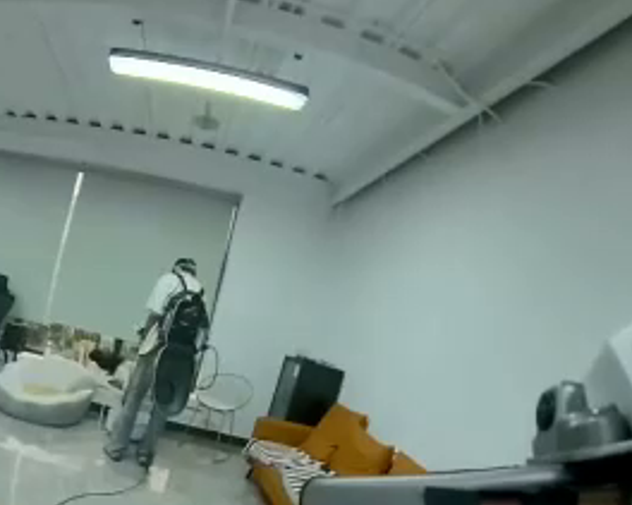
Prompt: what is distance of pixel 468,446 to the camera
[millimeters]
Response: 1787

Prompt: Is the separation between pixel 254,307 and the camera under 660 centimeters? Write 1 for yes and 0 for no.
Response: 1

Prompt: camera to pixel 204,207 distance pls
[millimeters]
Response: 3772

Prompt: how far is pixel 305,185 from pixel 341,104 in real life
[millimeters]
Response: 1364

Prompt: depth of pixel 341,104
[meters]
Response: 2.771

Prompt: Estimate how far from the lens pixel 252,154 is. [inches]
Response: 146.3

